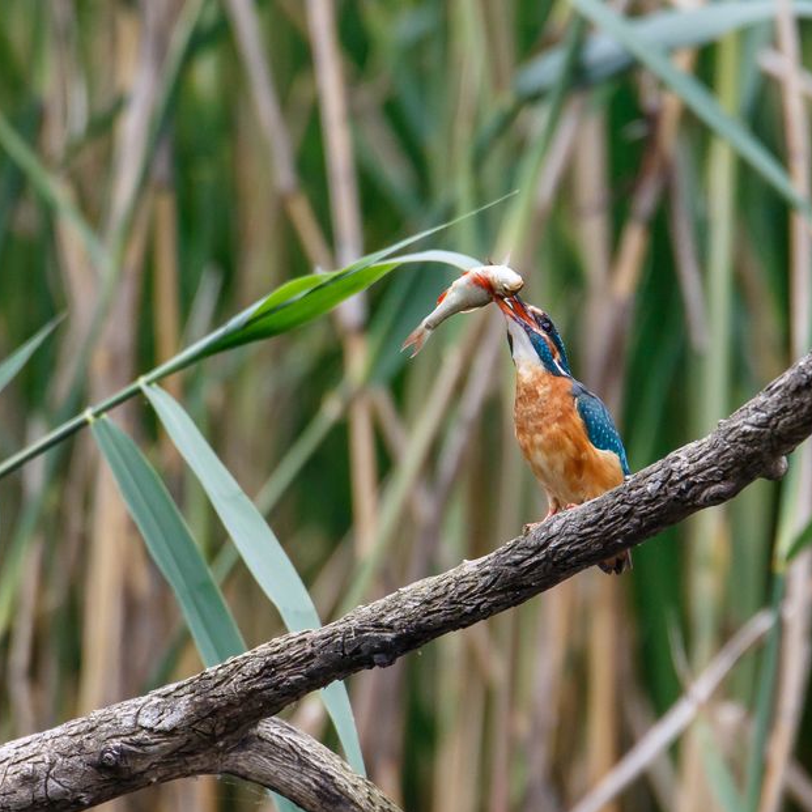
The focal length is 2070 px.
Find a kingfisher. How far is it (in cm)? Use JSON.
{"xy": [560, 419], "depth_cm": 119.2}
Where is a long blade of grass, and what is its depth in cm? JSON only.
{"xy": [256, 549], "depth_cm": 94.6}
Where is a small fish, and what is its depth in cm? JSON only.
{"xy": [467, 298], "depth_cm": 99.8}
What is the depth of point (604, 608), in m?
1.467
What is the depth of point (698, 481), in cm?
83.0
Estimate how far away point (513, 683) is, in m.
1.526
